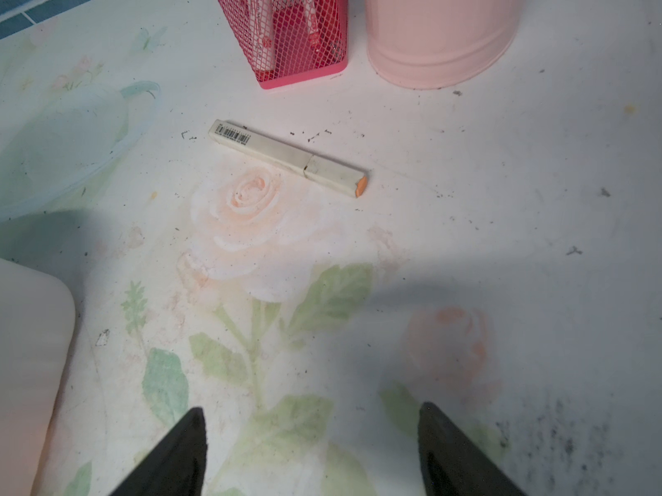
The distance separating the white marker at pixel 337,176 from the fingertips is 12.5 cm.
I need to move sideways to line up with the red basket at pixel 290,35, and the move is 1.1 cm left.
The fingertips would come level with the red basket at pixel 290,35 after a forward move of 16.7 cm.
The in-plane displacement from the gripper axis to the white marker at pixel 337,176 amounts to 1.9 cm right and 5.2 cm up.
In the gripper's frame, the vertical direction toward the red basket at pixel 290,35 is up.
